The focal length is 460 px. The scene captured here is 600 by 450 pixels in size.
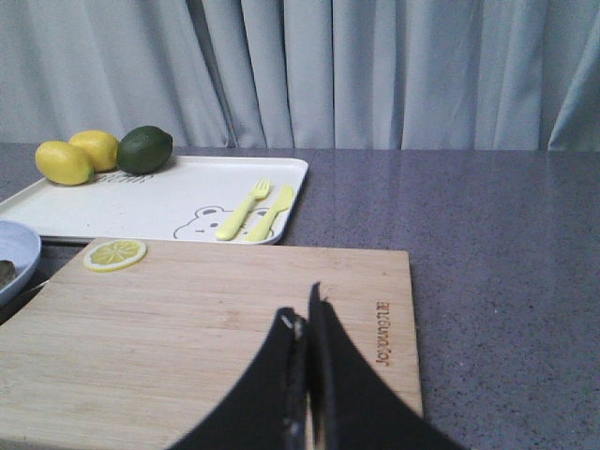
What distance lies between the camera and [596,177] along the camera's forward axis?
630 mm

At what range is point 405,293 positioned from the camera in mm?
385

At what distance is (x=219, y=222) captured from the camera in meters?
0.550

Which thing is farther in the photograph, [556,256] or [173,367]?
[556,256]

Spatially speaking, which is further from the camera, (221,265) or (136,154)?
(136,154)

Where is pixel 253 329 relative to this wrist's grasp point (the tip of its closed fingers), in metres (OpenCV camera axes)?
(-0.036, 0.057, 0.239)

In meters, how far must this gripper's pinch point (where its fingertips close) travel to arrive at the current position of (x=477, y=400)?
0.243

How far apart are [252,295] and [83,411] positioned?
149mm

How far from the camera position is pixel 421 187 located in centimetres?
62.3

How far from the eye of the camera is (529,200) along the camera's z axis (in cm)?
57.5

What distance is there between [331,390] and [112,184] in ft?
2.134

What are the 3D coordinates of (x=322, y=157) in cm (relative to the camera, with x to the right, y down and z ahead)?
(4.1, -9.3, 74.9)

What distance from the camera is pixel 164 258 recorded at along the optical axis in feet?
1.487

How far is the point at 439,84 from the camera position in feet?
2.334

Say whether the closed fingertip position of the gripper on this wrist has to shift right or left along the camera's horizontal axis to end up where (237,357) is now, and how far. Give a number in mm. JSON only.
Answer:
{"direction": "left", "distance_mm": 45}

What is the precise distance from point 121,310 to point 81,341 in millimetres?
40

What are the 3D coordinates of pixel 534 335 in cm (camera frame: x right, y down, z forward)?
(18.5, 9.4, 36.2)

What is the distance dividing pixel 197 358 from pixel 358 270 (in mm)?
164

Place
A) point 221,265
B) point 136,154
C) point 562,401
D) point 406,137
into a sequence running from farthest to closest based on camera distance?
point 406,137
point 136,154
point 221,265
point 562,401

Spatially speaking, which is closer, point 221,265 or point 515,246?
point 221,265

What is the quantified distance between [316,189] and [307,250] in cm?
19.0

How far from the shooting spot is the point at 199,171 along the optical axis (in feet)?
2.301

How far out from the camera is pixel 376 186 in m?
0.635

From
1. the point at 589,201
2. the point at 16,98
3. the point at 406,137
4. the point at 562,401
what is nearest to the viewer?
the point at 562,401

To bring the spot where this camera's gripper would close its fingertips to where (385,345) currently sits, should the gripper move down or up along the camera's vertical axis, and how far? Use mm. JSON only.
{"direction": "down", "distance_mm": 62}

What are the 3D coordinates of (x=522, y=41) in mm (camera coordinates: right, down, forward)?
(320, -244, 660)

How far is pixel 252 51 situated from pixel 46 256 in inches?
17.07
